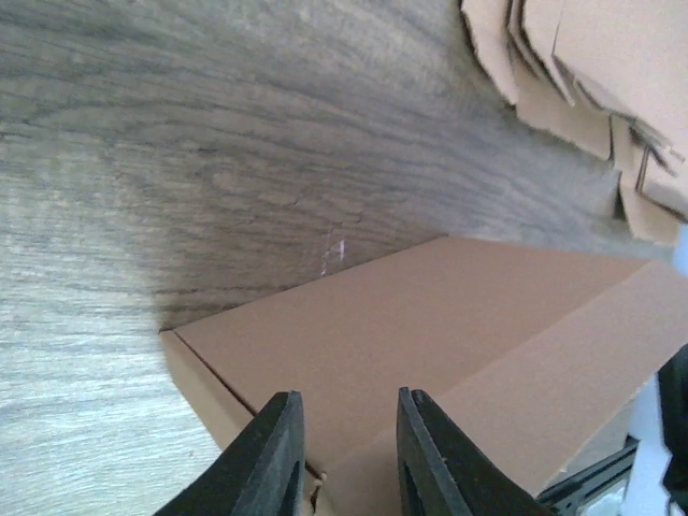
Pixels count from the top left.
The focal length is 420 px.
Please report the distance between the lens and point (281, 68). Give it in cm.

20.7 centimeters

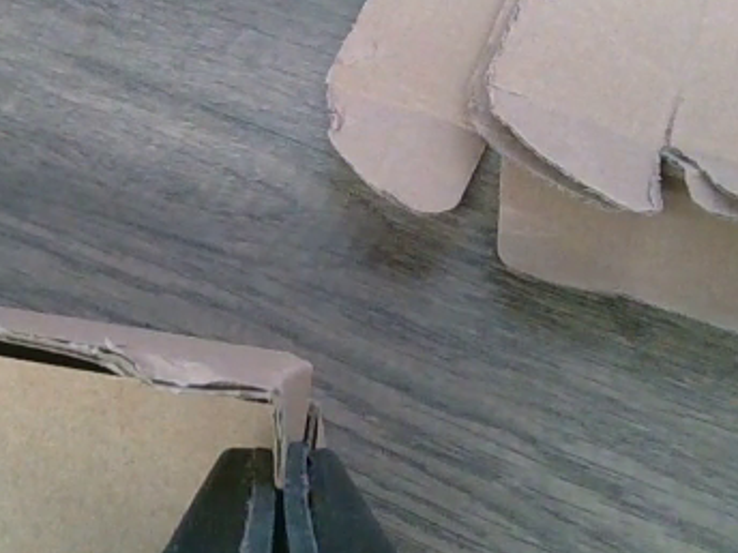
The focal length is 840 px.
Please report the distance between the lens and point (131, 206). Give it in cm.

26.8 centimeters

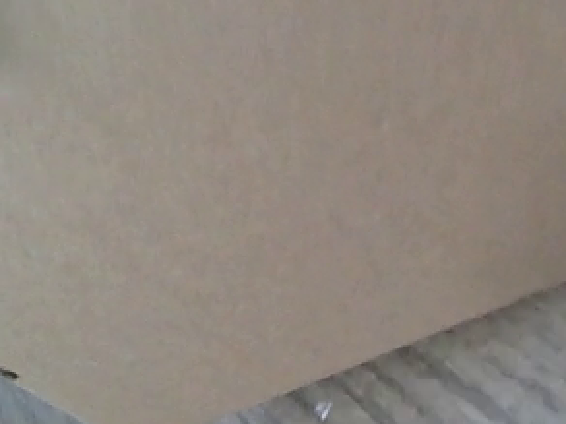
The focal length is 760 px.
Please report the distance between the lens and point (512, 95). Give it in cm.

12.2 centimeters

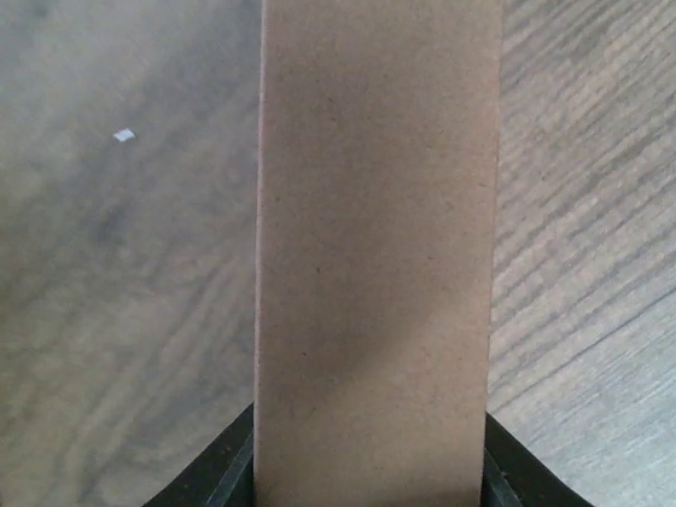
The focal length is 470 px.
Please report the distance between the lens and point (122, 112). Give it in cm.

34.0 centimeters

